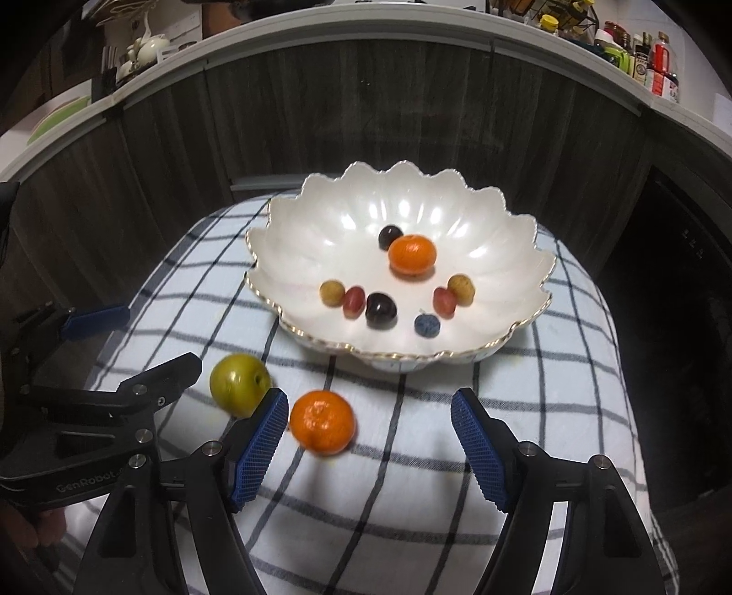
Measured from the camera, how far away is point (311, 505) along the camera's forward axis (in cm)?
15.6

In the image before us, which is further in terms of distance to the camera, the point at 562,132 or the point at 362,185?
the point at 562,132

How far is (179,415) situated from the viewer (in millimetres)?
190

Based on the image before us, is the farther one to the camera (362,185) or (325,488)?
(362,185)

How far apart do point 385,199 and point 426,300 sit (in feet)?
0.51

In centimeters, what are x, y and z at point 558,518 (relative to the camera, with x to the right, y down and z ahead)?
(13.9, 14.9, 13.1)

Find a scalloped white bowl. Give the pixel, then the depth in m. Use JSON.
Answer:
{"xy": [503, 238], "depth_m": 0.277}

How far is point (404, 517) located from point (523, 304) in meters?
0.19

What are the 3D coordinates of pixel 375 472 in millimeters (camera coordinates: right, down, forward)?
(4, 107, 173)

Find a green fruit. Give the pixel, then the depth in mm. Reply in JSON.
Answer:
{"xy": [239, 385], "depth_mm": 174}

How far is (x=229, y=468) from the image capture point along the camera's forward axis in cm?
6.7

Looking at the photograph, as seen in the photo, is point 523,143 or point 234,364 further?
point 523,143

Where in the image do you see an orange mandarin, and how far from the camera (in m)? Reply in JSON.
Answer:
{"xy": [323, 422], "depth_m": 0.166}

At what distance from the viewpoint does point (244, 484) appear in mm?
67

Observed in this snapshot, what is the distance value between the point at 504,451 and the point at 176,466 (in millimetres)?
106

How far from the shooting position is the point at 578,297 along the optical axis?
0.876 feet

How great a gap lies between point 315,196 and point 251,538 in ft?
1.12

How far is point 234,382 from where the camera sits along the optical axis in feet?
0.57

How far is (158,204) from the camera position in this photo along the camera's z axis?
67.5cm

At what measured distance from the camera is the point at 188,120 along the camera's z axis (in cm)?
45.9
